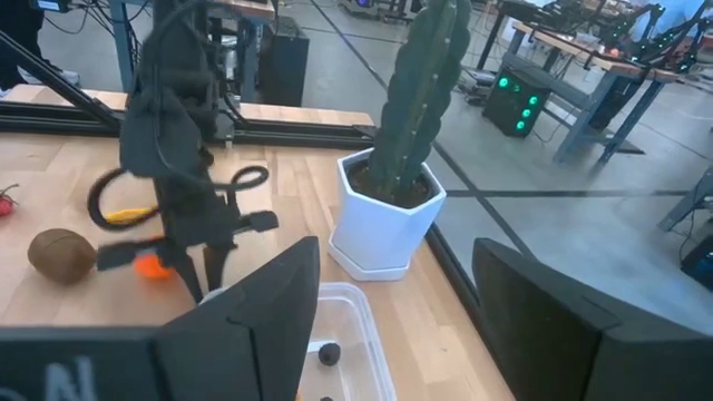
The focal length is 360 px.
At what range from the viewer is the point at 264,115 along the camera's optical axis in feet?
2.624

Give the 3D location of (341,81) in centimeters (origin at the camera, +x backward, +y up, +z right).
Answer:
(-351.4, 113.6, -12.8)

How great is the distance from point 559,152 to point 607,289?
163.3cm

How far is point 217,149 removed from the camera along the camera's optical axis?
669mm

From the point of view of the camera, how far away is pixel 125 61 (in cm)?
174.3

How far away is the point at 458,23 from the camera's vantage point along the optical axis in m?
0.343

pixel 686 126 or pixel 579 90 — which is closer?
pixel 579 90

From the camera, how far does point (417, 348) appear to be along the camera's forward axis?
0.425 metres

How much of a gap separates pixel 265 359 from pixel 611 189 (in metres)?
3.561

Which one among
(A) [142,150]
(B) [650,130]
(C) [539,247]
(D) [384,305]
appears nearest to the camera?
(A) [142,150]

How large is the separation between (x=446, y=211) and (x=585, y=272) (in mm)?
824

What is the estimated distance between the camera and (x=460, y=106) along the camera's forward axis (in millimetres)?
3754

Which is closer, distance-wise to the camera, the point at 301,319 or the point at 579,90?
the point at 301,319

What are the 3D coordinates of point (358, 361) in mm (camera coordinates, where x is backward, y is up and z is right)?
(-379, -170, 4)

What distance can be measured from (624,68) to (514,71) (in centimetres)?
88.1

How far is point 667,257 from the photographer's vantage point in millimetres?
2284

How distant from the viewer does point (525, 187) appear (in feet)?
8.664
